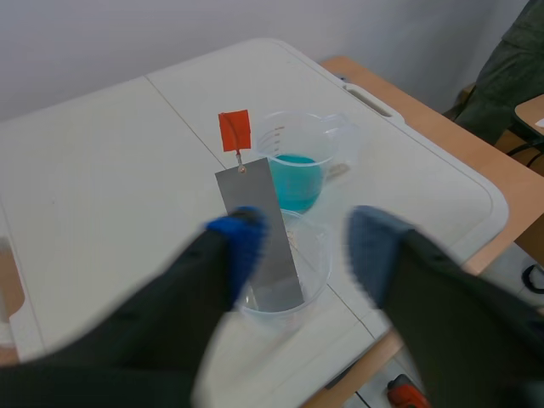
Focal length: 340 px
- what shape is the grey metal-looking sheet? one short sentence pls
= it's a flat, long rectangle.
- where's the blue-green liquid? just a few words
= in the clear measuring jug
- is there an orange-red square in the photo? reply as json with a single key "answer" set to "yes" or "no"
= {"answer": "yes"}
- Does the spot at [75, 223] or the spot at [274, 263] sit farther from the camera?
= spot at [75, 223]
